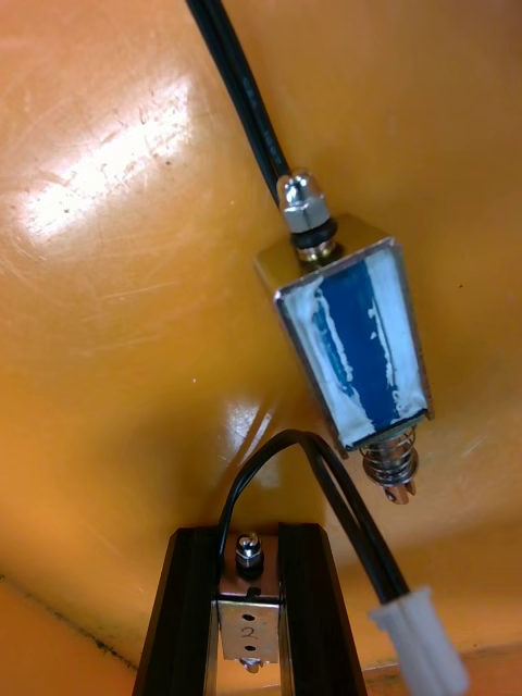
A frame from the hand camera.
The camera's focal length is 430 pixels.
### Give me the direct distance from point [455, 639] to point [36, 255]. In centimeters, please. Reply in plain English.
Between point [455, 639] and point [36, 255], the distance is 14.4 centimetres.

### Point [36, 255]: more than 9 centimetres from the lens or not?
No

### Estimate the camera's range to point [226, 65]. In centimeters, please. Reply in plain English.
In this image, the depth of point [226, 65] is roughly 5.0 centimetres.

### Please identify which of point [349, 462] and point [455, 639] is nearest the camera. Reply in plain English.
From the camera's viewpoint, the closer of point [349, 462] and point [455, 639] is point [349, 462].

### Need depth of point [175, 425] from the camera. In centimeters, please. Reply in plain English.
Point [175, 425] is at a depth of 8.3 centimetres.

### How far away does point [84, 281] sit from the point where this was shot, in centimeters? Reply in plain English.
Measured from the camera, point [84, 281] is 6.8 centimetres away.

